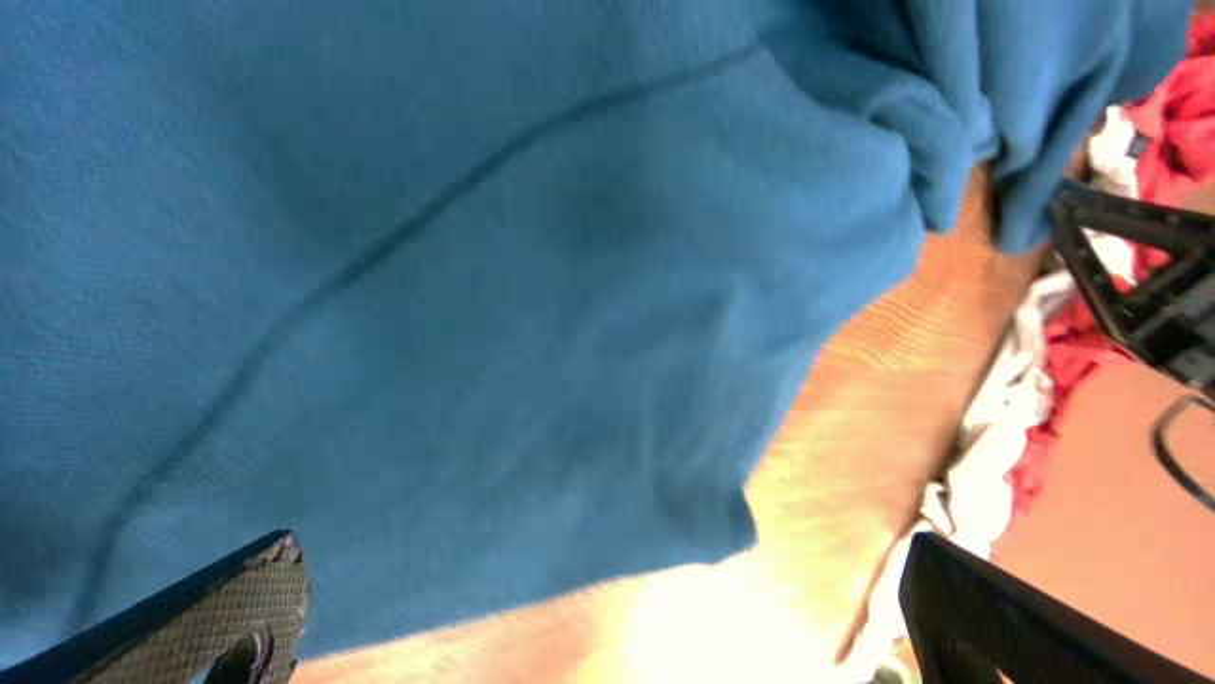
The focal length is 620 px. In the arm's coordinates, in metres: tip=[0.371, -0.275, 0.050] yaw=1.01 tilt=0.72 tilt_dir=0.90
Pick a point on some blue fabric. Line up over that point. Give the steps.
Blue fabric: pixel (445, 253)
Where the gripper would land: (417, 385)
Error right in the image ≈ 0.011 m
Error up in the image ≈ 0.028 m
Image right, in the arm's axes = (cos(yaw), sin(yaw)) = (cos(1.01), sin(1.01)) = (0.532, 0.847)
Image up, in the arm's axes = (-sin(yaw), cos(yaw)) = (-0.847, 0.532)
Move = error right * image right + error up * image up = 0.011 * (0.532, 0.847) + 0.028 * (-0.847, 0.532) = (-0.018, 0.024) m
New position = tip + move = (0.371, -0.275) + (-0.018, 0.024) = (0.353, -0.251) m
Distance to move = sqrt((-0.018)^2 + 0.024^2) = 0.030 m
Lined up to begin with (within 0.02 m)? 0.030 >= 0.02, so no
